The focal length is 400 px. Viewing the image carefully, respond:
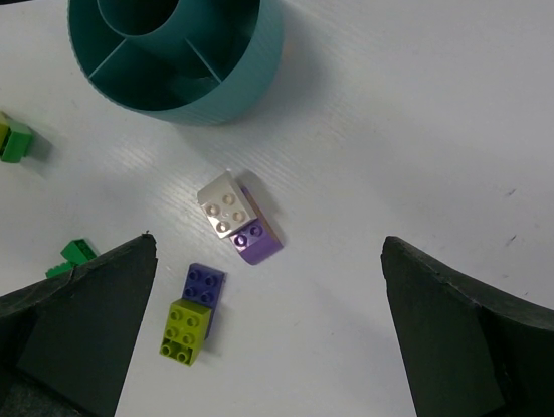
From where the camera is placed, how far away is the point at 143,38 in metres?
0.249

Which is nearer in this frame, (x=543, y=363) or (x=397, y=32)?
(x=543, y=363)

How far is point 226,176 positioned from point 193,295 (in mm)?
114

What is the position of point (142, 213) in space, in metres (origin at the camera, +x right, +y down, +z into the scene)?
(-0.130, 0.004, 0.382)

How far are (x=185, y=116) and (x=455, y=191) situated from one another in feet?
0.716

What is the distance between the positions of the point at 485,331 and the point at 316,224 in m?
0.270

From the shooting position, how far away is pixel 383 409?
336mm

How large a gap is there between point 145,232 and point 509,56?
0.349m

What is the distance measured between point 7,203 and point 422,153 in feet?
1.377

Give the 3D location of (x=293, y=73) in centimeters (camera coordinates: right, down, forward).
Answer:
(1.4, -11.8, 34.2)

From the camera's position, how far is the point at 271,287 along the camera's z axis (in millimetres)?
355

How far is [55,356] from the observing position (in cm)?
8.7

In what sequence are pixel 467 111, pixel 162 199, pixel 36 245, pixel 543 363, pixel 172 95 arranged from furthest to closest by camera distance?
pixel 36 245 → pixel 162 199 → pixel 172 95 → pixel 467 111 → pixel 543 363

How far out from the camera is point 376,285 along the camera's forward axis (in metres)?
0.333

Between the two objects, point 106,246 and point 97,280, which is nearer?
point 97,280

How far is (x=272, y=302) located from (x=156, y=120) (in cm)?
20.2

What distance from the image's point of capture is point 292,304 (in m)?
0.351

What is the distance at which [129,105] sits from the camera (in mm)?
288

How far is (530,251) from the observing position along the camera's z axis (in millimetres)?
304

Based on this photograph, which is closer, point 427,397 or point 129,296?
point 427,397

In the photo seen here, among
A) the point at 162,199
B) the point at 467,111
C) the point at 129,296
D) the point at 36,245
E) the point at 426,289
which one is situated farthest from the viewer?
the point at 36,245

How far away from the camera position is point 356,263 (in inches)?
13.24

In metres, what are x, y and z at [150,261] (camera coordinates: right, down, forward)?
(-0.046, 0.019, 0.145)
